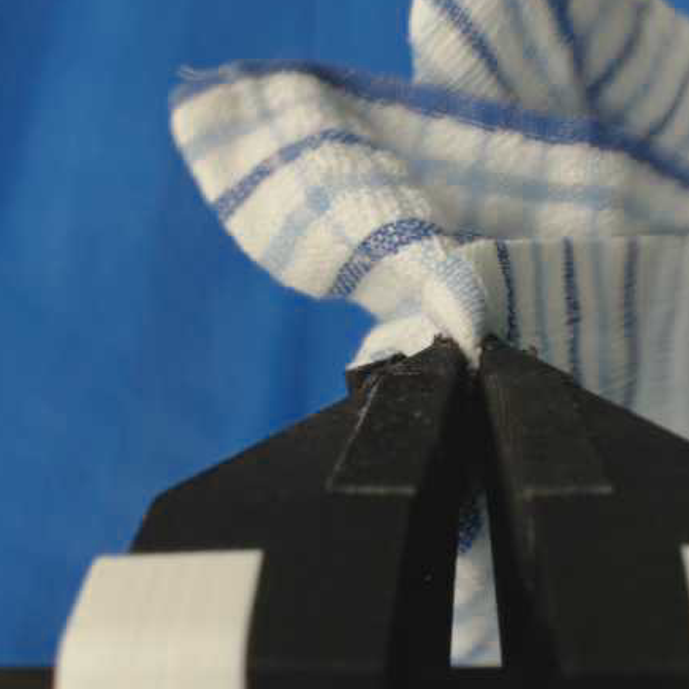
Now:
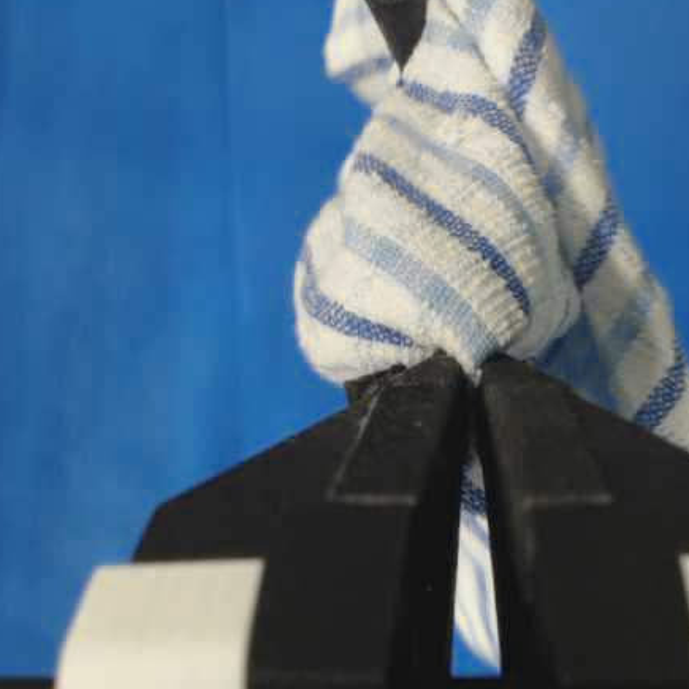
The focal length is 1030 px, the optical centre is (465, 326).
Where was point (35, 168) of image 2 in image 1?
[122, 99]
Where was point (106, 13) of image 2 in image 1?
out of view
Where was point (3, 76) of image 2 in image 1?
[100, 12]
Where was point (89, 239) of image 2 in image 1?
[169, 169]
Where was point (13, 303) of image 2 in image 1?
[87, 229]
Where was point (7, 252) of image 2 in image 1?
[86, 178]
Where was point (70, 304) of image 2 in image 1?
[144, 233]
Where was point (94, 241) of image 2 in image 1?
[174, 171]
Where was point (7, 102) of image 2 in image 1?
[101, 35]
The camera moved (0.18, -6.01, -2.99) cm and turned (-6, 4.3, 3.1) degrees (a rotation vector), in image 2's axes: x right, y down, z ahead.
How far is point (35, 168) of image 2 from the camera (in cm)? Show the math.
Match in image 1: (122, 99)
Lens distortion: small
With the camera's turn undone = (122, 99) rotated by (6, -4.3, -3.1) degrees = (7, -3)
Parallax in y = -3 - 168 = -171 px
Pixels from centre = -3 - 326 = -329 px
Depth = (focal length * move down - pixels from centre * move ahead) / parallax = (1030 * (-6.01) - (-329) * (-2.99)) / (-171) = (-6190.3 - 983.71) / (-171) = -7174.01 / (-171) = 42.0 cm
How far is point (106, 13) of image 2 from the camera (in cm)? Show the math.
Match in image 1: out of view, so can't triangulate
Depth ~ 43.2 cm
